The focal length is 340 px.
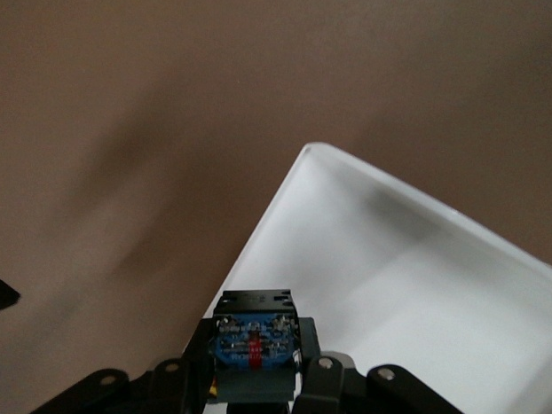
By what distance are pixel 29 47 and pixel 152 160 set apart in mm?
161

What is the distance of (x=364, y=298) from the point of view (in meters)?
0.219

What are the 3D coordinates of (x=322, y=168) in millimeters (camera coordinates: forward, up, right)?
(207, 23, 28)

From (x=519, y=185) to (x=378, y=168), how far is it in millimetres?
147

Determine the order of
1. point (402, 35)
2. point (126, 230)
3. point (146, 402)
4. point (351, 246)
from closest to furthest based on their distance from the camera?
1. point (146, 402)
2. point (351, 246)
3. point (402, 35)
4. point (126, 230)

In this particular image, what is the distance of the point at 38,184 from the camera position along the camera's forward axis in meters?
0.362

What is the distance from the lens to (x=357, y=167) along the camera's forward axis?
1.115 ft

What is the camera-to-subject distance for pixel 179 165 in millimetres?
354

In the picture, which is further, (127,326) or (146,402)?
(127,326)

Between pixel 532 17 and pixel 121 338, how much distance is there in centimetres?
53.5

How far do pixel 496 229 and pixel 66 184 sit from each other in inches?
17.91

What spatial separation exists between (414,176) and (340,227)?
0.574ft

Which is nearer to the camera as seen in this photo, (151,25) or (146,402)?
(146,402)

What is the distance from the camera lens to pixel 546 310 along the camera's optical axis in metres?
0.214

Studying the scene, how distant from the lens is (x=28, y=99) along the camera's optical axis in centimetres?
35.0

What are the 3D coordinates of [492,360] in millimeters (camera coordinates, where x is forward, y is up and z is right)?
(221, -101, 142)

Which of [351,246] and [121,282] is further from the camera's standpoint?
[121,282]

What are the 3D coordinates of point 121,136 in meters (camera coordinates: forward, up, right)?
(0.352, 0.073, -0.158)

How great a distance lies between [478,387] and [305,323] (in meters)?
0.160

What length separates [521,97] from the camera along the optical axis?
33.5 centimetres

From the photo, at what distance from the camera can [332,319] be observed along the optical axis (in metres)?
0.222

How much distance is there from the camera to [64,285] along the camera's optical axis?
0.377 meters

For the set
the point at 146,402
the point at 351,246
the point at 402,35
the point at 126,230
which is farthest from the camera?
the point at 126,230
